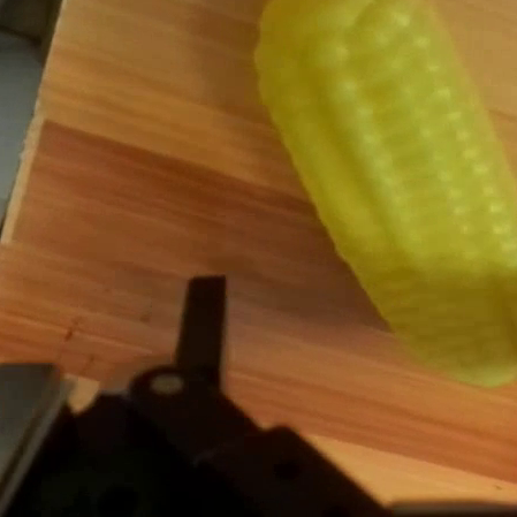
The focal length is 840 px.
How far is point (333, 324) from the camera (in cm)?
18.7
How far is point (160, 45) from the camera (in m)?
0.153
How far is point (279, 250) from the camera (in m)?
0.177
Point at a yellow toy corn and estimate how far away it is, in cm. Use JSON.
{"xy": [380, 119], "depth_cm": 12.9}
